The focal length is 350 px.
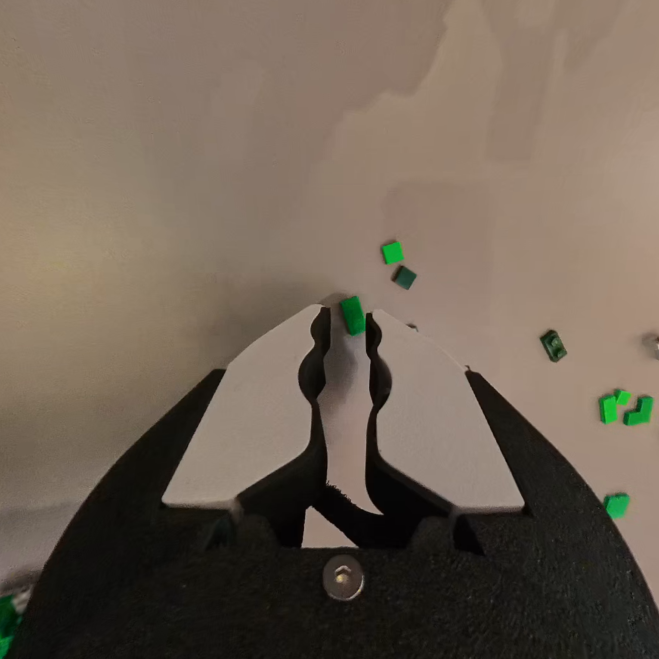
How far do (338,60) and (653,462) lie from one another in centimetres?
28.4

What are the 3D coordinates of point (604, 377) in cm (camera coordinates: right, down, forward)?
(15.5, 2.7, 18.5)

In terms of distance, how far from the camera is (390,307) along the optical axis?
15.6 cm

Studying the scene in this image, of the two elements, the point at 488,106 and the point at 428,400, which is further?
the point at 488,106

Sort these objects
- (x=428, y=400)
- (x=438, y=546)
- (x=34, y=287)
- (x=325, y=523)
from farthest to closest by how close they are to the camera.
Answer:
(x=325, y=523) → (x=34, y=287) → (x=428, y=400) → (x=438, y=546)

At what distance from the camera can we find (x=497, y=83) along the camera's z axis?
0.142m

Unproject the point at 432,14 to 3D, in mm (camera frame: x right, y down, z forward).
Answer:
(40, -119, 133)

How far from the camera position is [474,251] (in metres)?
0.157

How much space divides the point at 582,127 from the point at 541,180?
2.9cm

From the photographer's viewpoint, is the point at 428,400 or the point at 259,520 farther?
the point at 428,400

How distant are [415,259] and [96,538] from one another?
5.45 inches

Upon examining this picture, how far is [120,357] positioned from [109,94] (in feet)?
0.302

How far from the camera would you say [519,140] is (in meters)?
0.149

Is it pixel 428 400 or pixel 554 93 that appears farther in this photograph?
pixel 554 93

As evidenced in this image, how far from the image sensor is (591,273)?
16.9cm

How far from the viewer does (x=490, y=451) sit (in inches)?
2.75

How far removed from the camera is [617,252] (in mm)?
169

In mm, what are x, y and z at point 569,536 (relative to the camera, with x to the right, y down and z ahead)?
(41, 35, 55)

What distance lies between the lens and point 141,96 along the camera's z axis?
0.124m

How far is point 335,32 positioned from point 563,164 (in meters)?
0.112

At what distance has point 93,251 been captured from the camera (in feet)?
0.432

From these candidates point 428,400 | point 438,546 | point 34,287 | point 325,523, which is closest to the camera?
point 438,546

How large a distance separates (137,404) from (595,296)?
22.4 cm
